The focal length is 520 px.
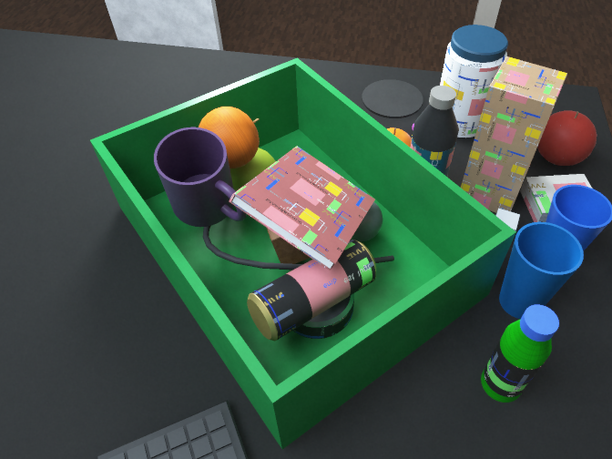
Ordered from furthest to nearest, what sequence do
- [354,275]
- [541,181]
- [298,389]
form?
[541,181]
[354,275]
[298,389]

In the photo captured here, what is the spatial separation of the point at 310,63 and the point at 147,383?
2.056 ft

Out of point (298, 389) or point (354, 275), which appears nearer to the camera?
point (298, 389)

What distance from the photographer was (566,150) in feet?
2.33

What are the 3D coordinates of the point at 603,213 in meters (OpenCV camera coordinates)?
(0.357, -0.019, 0.603)

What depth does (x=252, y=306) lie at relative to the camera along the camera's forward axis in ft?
1.69

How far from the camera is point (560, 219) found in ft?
1.93

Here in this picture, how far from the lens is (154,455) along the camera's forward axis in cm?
50.0

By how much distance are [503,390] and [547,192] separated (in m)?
0.30

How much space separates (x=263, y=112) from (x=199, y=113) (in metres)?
0.10

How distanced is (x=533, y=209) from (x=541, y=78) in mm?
185

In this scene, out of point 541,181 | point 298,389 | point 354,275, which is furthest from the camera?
point 541,181

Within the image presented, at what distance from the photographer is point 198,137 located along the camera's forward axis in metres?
0.59

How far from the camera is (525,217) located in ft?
2.29

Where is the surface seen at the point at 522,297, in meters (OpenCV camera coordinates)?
(0.239, 0.075, 0.561)

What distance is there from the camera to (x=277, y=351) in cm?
58.0

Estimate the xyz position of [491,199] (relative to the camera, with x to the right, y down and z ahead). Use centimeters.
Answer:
(25.1, -4.0, 69.0)

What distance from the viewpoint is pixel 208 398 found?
0.55 m

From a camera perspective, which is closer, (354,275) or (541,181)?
(354,275)

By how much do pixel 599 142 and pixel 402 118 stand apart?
310 mm

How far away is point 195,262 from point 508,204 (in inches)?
16.40

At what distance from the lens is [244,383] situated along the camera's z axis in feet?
1.69
